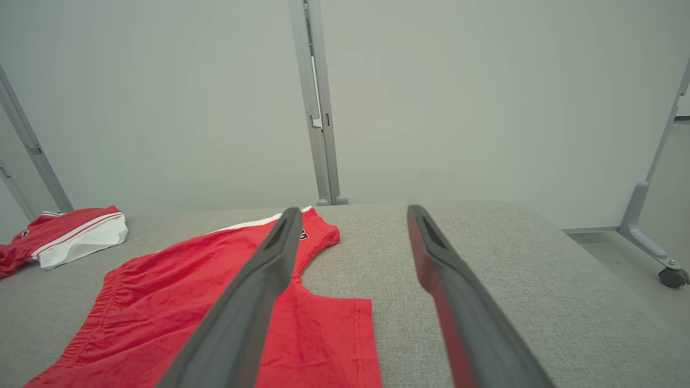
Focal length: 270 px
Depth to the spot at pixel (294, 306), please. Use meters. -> 0.271 m
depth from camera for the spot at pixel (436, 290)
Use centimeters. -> 7.6 cm
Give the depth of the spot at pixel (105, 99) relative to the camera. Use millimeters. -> 741 mm
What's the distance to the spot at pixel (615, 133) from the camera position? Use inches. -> 27.6 in
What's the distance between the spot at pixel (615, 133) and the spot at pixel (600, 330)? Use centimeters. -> 75.4 cm
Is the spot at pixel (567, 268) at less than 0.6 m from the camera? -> yep
